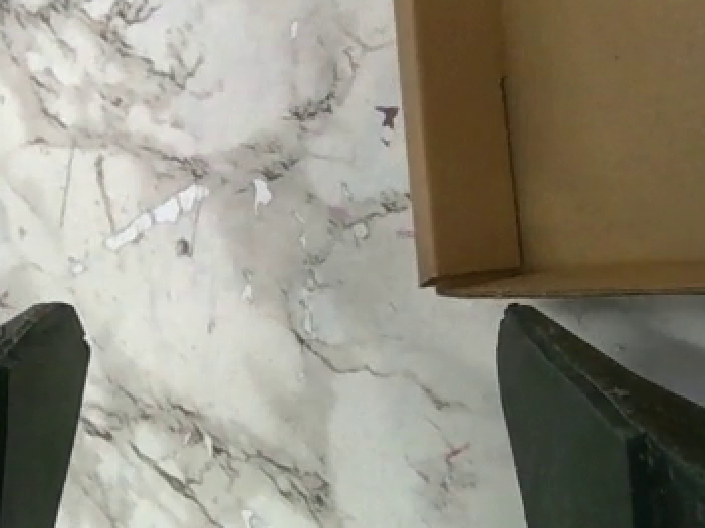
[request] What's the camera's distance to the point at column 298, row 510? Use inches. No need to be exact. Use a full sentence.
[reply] The camera is separated from the point at column 298, row 510 by 9 inches.
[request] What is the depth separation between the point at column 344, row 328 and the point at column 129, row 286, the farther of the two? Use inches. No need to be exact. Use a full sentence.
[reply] From the camera, the point at column 129, row 286 is more distant than the point at column 344, row 328 by 2 inches.
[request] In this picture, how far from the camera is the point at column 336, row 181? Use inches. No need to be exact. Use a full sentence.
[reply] In camera coordinates, the point at column 336, row 181 has a depth of 8 inches.
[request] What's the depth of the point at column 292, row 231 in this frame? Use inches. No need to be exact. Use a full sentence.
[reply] Along the camera's viewing axis, the point at column 292, row 231 is 9 inches out.
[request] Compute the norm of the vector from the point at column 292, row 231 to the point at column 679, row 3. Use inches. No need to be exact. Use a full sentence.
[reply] The distance of the point at column 292, row 231 from the point at column 679, row 3 is about 4 inches.
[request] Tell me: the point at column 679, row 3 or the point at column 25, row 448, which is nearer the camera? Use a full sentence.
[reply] Of the point at column 679, row 3 and the point at column 25, row 448, the camera is closer to the point at column 25, row 448.
